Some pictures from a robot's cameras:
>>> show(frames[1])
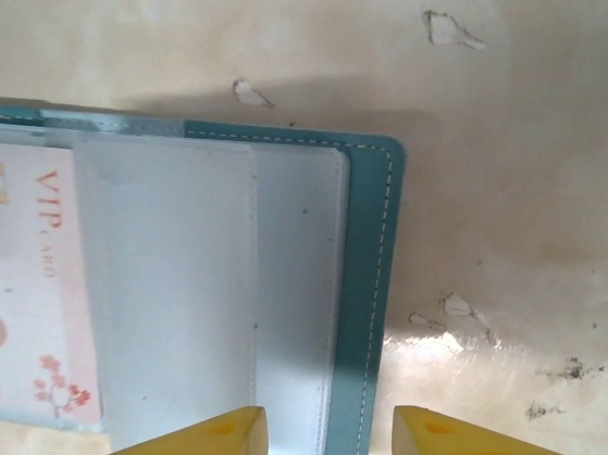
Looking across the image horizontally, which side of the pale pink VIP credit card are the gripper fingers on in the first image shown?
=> Right
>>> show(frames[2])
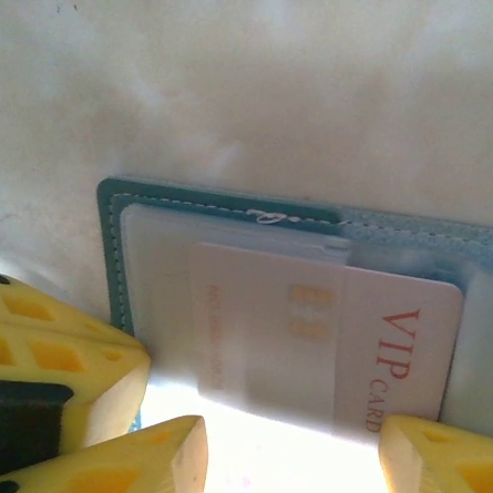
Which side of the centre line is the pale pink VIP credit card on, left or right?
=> Right
